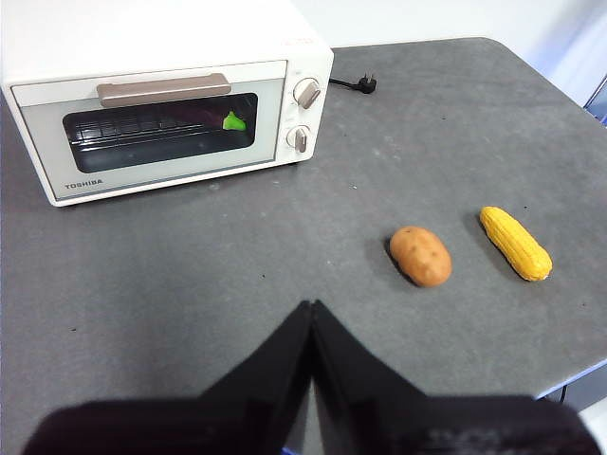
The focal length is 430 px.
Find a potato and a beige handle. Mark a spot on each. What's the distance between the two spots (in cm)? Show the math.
Potato: at (418, 250), depth: about 55.2 cm
Beige handle: at (115, 95), depth: about 43.3 cm
Gap in the image plane: about 37.1 cm
Depth gap = 55.2 - 43.3 = 11.9 cm
Straight-line distance = sqrt(gap in the image plane^2 + depth gap^2) = sqrt(37.1^2 + 11.9^2) = 39.0 cm
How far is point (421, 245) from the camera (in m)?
0.556
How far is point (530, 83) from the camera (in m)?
1.005
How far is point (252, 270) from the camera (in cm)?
55.3
